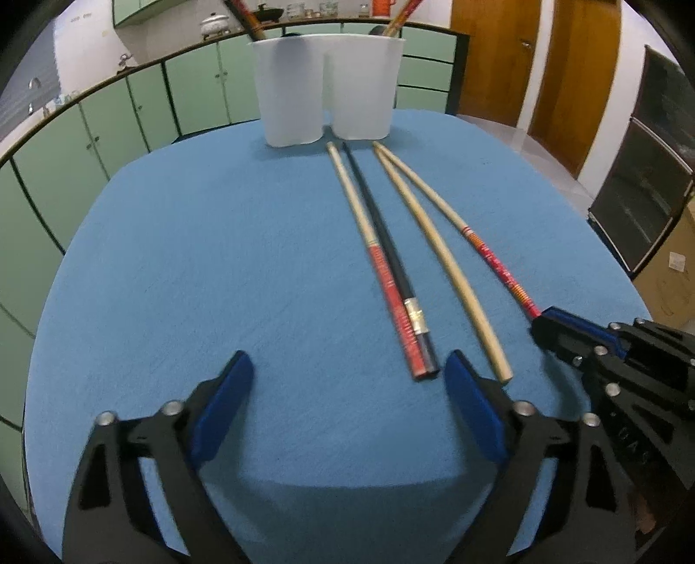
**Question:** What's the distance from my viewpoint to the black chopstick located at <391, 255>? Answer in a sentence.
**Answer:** The camera is 152 millimetres from the black chopstick located at <391, 255>.

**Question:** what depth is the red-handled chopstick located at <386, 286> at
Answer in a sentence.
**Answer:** I'd say 137 millimetres.

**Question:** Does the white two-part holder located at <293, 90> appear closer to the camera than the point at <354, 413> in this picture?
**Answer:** Nope.

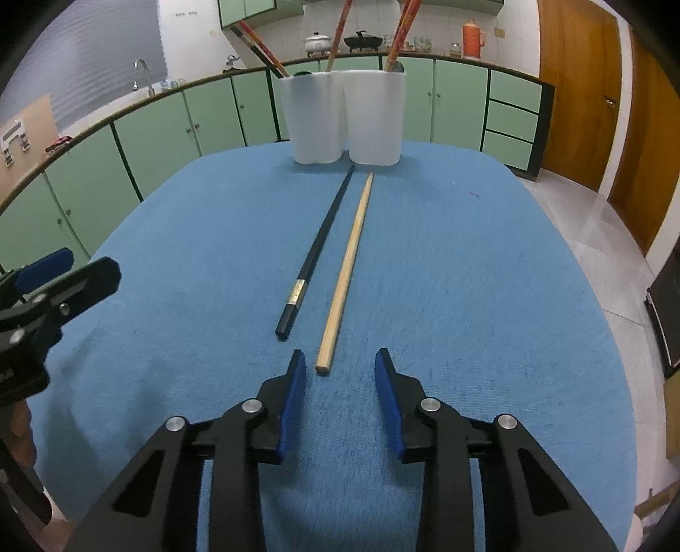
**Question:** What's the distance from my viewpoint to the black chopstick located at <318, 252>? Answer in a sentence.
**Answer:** The camera is 186 millimetres from the black chopstick located at <318, 252>.

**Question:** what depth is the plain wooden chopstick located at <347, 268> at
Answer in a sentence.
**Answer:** I'd say 168 millimetres.

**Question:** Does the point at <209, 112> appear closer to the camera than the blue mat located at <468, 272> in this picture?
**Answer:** Nope.

